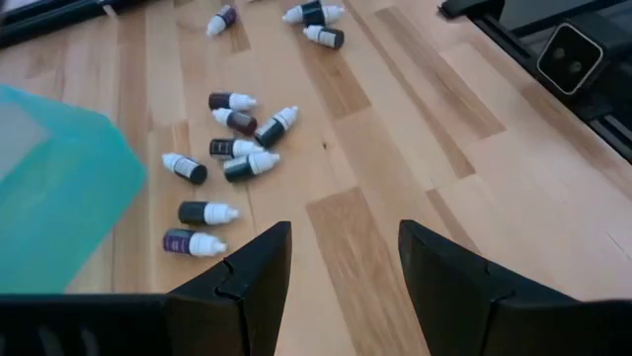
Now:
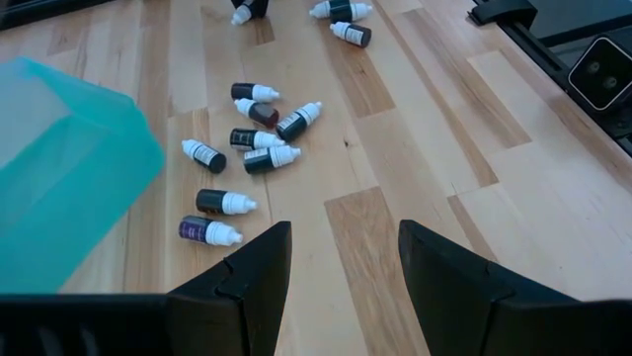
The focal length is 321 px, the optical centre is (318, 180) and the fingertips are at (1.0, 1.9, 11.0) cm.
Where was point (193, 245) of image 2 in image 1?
[178, 258]
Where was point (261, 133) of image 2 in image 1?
[239, 142]
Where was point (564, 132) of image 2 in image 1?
[537, 118]
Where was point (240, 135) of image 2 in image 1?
[219, 145]
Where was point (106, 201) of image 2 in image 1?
[88, 220]
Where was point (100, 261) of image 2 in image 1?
[87, 279]
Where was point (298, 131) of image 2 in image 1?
[276, 136]
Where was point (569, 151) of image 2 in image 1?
[542, 137]
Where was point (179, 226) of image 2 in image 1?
[163, 240]
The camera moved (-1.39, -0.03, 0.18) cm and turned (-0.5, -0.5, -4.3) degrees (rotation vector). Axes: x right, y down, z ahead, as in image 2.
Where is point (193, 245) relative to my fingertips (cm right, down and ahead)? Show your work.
Match in image 1: (178, 258)
Lens distortion: small
With the camera's turn undone = (178, 258) rotated by (0.5, 0.5, 4.3) degrees = (176, 244)
Parallax in x = 176 - 193 = -17 px
Pixels from centre = 176 - 318 = -142 px
Depth = (focal length * move right - pixels from centre * move ahead) / parallax = (321 * (-1.39) - (-142) * 0.18) / (-17) = (-446.19 - (-25.56)) / (-17) = -420.63 / (-17) = 24.7 cm
Right of the camera = (x - centre x) * depth / focal length = (193 - 318) * 24.7 / 321 = -9.6 cm
Down from the camera = (y - centre y) * depth / focal length = (245 - 180) * 24.7 / 321 = 5.0 cm
From the fingertips = (right, down, depth) - fingertips = (-9.6, 5.0, 24.7) - (1.0, 1.9, 11.0) = (-10.6, 3.1, 13.7) cm
If I closed now, would that point be between the fingertips? no
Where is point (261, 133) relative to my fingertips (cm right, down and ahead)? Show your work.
Match in image 1: (239, 142)
Lens distortion: small
With the camera's turn undone = (239, 142) rotated by (0.5, 0.5, 4.3) degrees = (245, 134)
Parallax in x = 245 - 261 = -16 px
Pixels from centre = 245 - 318 = -73 px
Depth = (focal length * move right - pixels from centre * move ahead) / parallax = (321 * (-1.39) - (-73) * 0.18) / (-16) = (-446.19 - (-13.14)) / (-16) = -433.05 / (-16) = 27.1 cm
Right of the camera = (x - centre x) * depth / focal length = (261 - 318) * 27.1 / 321 = -4.8 cm
Down from the camera = (y - centre y) * depth / focal length = (133 - 180) * 27.1 / 321 = -4.0 cm
From the fingertips = (right, down, depth) - fingertips = (-4.8, -4.0, 27.1) - (1.0, 1.9, 11.0) = (-5.8, -5.9, 16.1) cm
If I closed now, would that point be between the fingertips? no
